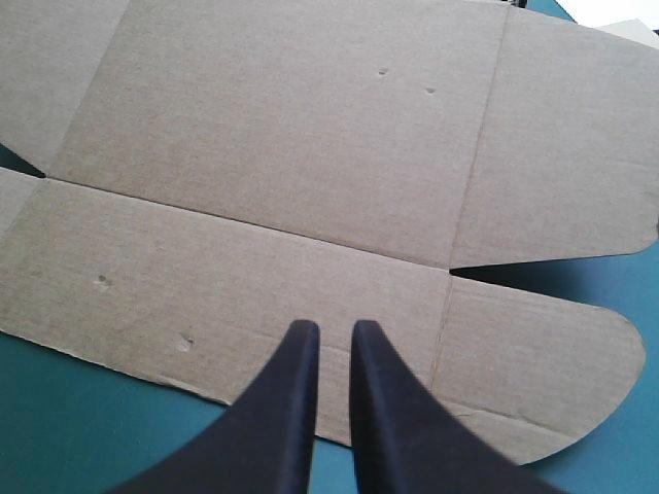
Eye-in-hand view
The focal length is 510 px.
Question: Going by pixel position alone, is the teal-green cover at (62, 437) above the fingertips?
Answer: no

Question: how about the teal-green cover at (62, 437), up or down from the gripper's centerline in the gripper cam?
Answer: down

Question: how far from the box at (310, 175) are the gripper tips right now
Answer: 0.198 m

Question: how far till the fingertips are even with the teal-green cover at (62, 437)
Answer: 0.100 m

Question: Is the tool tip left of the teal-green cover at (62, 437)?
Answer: no

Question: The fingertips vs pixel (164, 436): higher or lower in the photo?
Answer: higher

